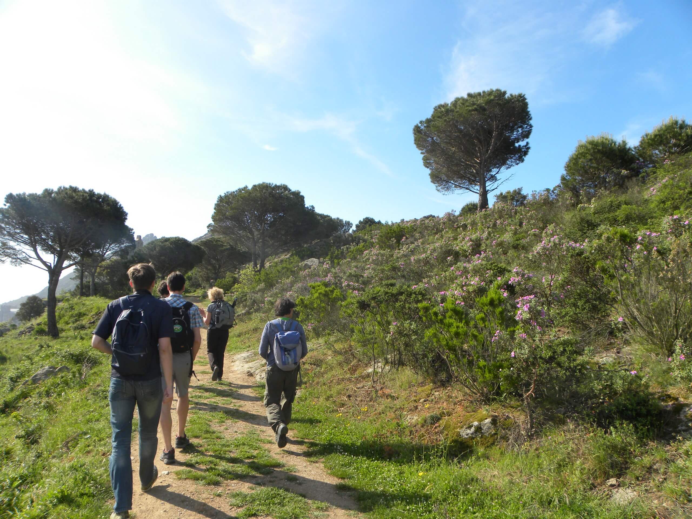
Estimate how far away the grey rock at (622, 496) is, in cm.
265.6
